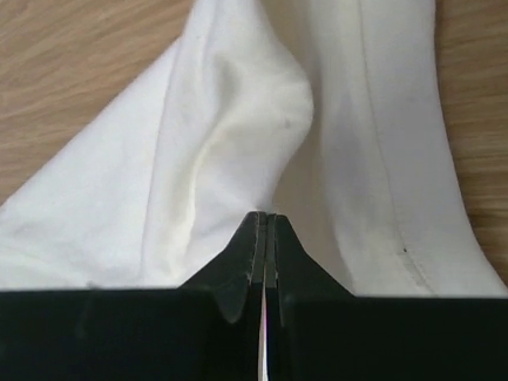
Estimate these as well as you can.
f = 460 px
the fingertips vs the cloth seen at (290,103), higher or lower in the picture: lower
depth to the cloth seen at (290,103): 6 in
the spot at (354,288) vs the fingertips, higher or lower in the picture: lower
